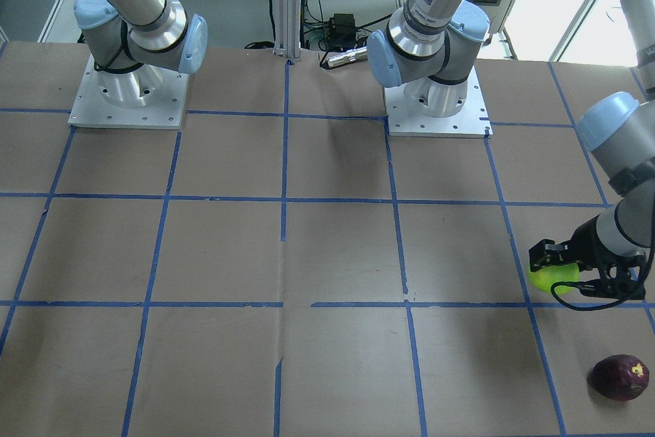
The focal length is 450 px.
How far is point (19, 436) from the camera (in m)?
0.719
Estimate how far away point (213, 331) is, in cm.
82.3
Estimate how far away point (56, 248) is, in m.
0.893
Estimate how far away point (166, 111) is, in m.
1.067
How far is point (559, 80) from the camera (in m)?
1.204
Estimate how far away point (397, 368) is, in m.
0.801
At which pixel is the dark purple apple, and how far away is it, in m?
(618, 376), 0.746 m
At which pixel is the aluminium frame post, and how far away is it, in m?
(287, 43), 1.158 m
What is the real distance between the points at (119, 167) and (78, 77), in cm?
31.5
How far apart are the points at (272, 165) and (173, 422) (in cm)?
55.6
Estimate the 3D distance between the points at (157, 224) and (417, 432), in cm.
63.3
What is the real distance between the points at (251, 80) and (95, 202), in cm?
48.6
